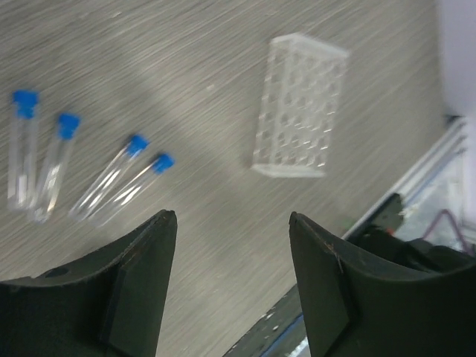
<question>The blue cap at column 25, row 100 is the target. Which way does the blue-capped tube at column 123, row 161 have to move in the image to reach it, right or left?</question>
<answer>left</answer>
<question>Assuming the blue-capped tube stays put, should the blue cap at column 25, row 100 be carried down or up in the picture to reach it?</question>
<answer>down</answer>
